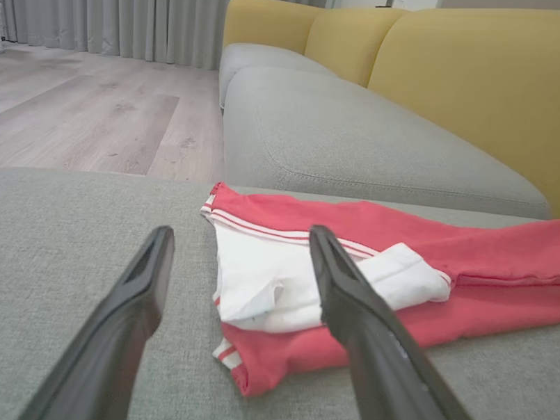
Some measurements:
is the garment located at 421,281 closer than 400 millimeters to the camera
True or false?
true
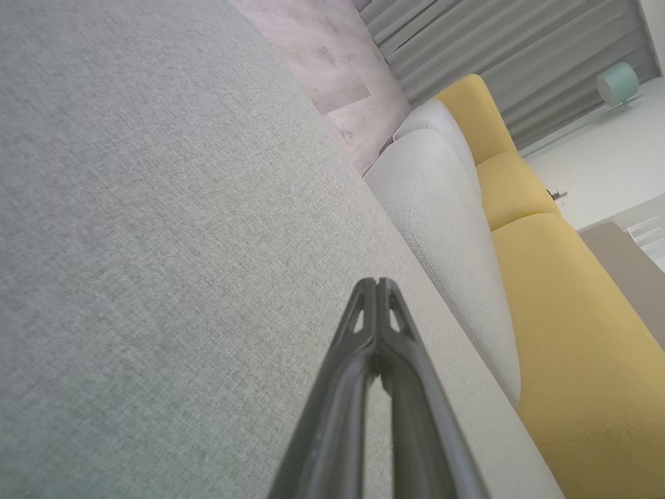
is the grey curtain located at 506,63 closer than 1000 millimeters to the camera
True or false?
false
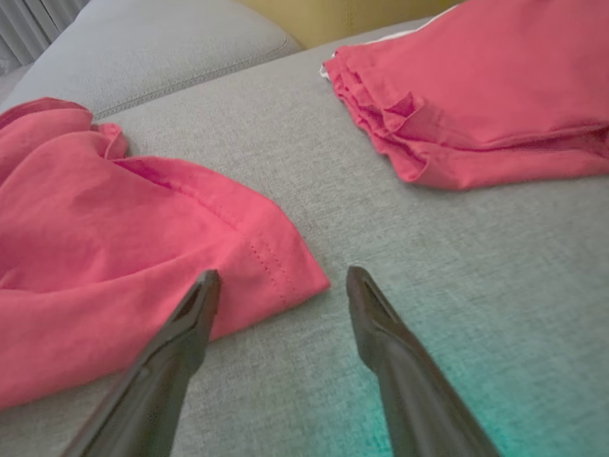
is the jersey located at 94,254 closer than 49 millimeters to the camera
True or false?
false
